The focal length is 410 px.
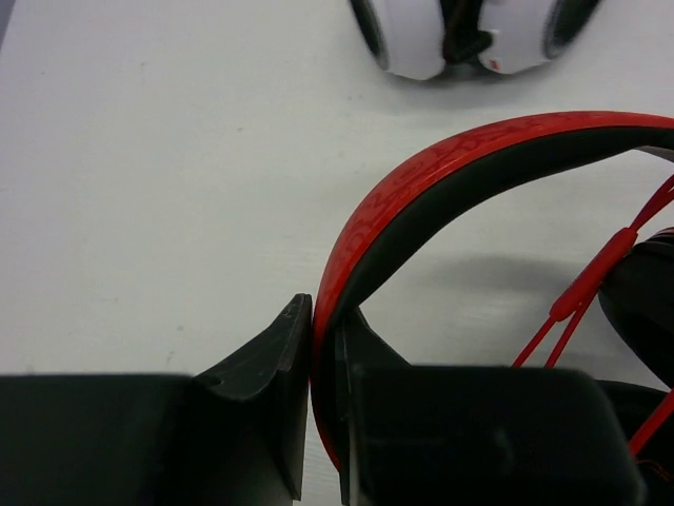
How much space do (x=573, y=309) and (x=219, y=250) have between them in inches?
8.92

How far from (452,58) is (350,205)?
0.350 ft

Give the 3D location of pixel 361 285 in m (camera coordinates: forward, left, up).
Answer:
(0.105, -0.006, -0.007)

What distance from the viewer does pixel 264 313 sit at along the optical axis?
0.908 ft

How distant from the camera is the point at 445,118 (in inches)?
10.79

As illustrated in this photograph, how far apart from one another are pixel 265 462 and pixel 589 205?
0.246 metres

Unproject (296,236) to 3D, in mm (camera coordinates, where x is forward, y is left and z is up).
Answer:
(283, 30, 15)

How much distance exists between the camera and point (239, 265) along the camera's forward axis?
289 mm

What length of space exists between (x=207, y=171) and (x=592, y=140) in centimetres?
27.1

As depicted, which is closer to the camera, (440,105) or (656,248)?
(656,248)

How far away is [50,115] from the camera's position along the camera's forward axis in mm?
368

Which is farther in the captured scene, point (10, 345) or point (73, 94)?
point (73, 94)

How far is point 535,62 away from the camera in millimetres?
232

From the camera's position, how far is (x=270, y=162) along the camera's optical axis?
30.0 centimetres

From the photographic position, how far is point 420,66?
0.783 feet

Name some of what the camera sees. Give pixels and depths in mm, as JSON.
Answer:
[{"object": "tabletop", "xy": [157, 157], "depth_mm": 327}]

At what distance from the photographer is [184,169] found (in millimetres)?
318

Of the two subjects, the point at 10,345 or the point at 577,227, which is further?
the point at 10,345
